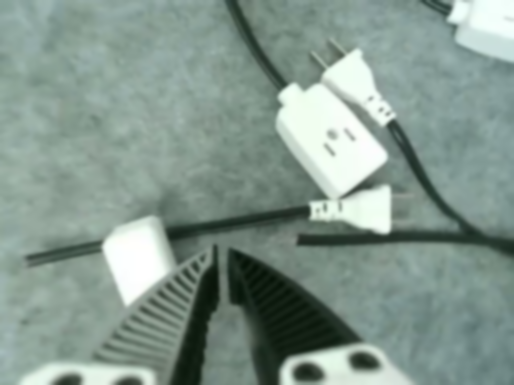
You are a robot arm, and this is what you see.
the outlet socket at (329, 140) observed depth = 6.5 inches
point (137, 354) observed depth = 3.1 inches
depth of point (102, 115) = 6.9 inches
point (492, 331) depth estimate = 7.5 inches
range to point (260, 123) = 7.2 inches
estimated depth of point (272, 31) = 7.4 inches
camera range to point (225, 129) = 7.1 inches
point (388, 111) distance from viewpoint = 6.9 inches
